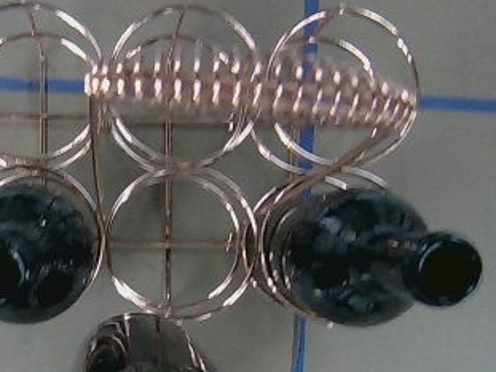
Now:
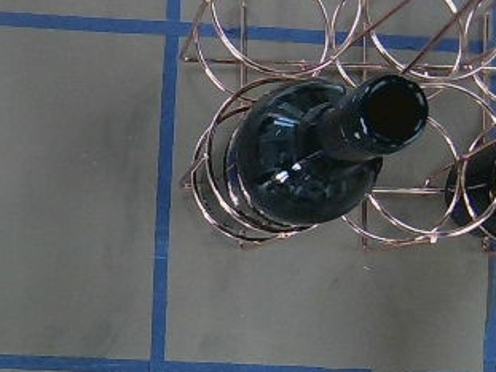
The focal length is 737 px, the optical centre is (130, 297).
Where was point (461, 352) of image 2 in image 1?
out of view
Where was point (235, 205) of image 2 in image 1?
out of view
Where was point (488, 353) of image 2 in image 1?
out of view
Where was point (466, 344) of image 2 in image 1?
out of view
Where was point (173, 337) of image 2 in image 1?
out of view
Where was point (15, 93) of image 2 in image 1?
out of view
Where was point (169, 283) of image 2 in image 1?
out of view
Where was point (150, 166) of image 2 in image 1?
out of view
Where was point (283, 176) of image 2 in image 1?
out of view
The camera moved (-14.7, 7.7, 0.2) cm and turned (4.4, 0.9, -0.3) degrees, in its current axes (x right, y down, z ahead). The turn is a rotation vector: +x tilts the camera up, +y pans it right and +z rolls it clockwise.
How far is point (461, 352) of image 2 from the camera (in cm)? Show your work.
In image 1: out of view, so can't triangulate
Depth by eye ≈ 52.4 cm
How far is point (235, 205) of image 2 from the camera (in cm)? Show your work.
In image 1: out of view, so can't triangulate
Depth by eye ≈ 42.5 cm
